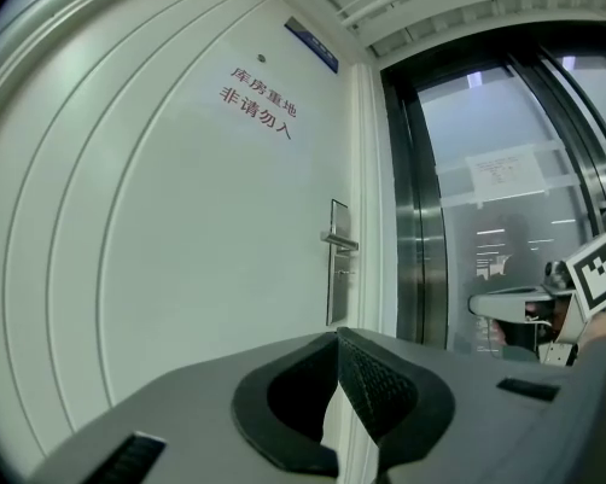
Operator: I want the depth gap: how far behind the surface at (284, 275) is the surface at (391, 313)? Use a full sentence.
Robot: How much farther the surface at (391, 313) is than the surface at (284, 275) from the camera: 9.4 in.
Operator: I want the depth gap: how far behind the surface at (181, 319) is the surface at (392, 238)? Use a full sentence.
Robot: How much farther the surface at (392, 238) is than the surface at (181, 319) from the camera: 17.3 in.
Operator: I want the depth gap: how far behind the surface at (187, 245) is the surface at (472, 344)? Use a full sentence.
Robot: How much farther the surface at (472, 344) is than the surface at (187, 245) from the camera: 8.6 in.
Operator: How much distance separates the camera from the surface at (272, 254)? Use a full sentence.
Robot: The camera is separated from the surface at (272, 254) by 14.0 in.
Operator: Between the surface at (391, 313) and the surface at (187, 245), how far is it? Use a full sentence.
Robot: As the crow flies, the surface at (187, 245) to the surface at (391, 313) is 26.3 in.
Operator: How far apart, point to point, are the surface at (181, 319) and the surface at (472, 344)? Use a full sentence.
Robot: Taking depth into account, the surface at (181, 319) and the surface at (472, 344) are 36.9 in apart.
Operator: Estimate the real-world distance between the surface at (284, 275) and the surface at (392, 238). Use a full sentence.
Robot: Measured point to point, the surface at (284, 275) and the surface at (392, 238) are 20.3 in apart.
